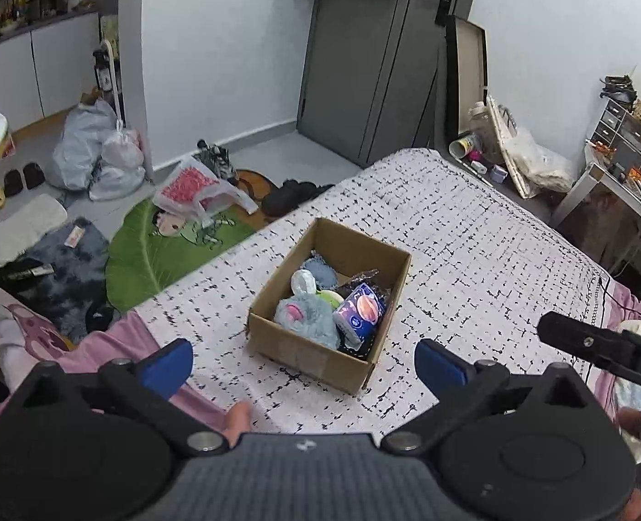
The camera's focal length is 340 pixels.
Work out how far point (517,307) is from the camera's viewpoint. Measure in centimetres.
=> 54.4 cm
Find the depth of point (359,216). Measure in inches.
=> 26.0 in
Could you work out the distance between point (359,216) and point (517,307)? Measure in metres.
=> 0.354 m
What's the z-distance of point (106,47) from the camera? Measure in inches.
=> 40.8 in
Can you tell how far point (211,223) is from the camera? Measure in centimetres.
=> 120.4 cm
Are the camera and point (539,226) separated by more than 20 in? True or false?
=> true
